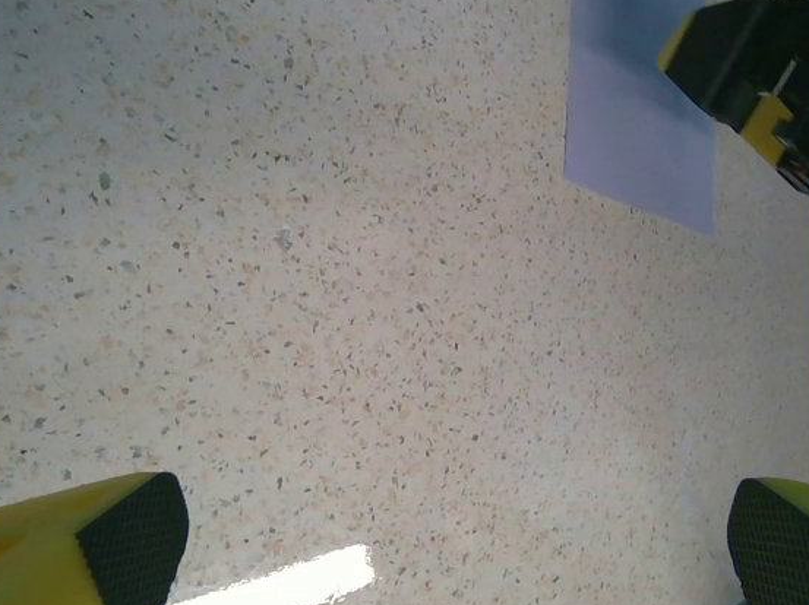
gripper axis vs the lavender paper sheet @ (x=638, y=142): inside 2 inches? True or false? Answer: false
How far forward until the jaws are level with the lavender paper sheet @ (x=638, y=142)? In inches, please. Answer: about 13.3 inches
